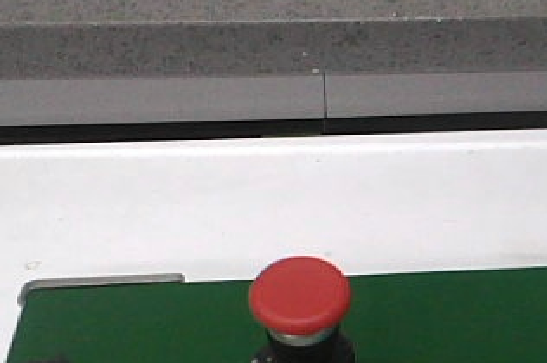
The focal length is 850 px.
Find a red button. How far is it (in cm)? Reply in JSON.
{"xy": [300, 294], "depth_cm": 32.6}
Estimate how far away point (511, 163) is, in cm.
59.0
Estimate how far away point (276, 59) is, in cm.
56.3
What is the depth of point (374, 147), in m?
0.602
